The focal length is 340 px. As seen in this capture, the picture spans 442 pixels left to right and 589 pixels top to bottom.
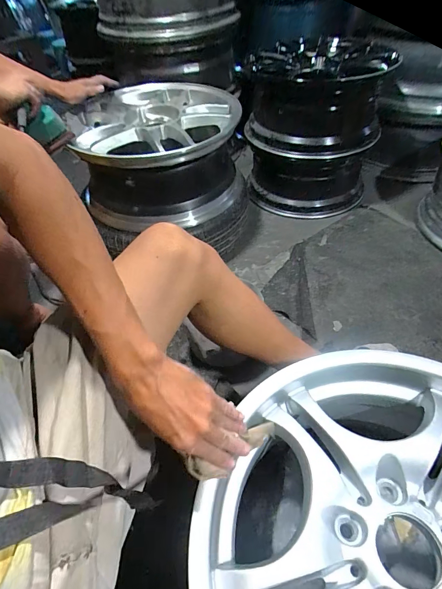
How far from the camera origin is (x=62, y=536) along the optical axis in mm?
286

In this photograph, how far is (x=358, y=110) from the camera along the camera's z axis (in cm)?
98.0

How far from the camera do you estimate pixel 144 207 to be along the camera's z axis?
893mm

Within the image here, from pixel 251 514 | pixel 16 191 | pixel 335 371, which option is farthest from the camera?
pixel 251 514

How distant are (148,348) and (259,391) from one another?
19.5 cm

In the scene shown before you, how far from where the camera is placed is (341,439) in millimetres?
432

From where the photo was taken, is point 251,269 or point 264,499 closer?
point 264,499

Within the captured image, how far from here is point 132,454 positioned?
15.54 inches

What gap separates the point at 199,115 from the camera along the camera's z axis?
3.136 ft

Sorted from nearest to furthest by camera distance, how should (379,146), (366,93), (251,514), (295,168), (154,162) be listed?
1. (251,514)
2. (154,162)
3. (366,93)
4. (295,168)
5. (379,146)

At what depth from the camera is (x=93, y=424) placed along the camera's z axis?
352mm

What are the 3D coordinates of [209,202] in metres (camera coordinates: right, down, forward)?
(-0.031, -0.257, 0.931)

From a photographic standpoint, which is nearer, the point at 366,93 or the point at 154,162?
the point at 154,162

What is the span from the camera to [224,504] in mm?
399

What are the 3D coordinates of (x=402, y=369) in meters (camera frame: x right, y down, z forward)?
(0.260, 0.108, 0.479)

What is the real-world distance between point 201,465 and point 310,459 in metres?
0.137

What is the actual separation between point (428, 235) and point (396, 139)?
1.450 ft

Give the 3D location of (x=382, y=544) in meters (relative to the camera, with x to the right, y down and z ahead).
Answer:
(0.255, 0.395, 0.529)

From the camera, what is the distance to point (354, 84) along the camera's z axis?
0.906 metres

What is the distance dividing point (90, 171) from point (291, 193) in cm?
66.2

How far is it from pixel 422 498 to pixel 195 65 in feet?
4.897

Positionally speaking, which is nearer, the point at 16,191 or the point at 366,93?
the point at 16,191

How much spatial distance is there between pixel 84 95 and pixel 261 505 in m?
1.207
